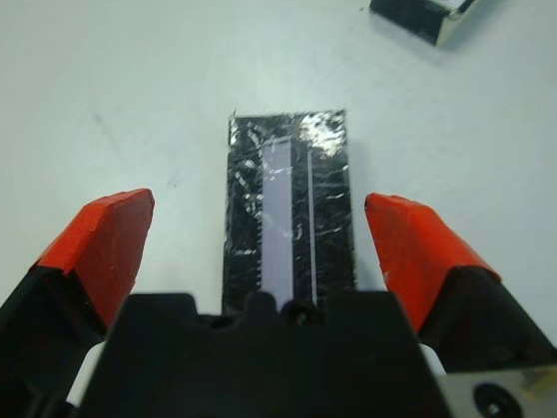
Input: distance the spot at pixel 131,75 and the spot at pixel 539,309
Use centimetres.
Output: Close to 24.4 centimetres.
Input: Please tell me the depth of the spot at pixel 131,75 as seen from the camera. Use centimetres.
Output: Its depth is about 18.0 centimetres.
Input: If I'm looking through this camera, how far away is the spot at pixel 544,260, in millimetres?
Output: It's roughly 142 millimetres from the lens.
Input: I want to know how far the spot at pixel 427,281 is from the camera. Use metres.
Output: 0.083 metres, roughly.
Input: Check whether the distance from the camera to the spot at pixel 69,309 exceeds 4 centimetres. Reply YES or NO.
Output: YES
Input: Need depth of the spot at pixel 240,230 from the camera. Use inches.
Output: Around 4.9 inches.
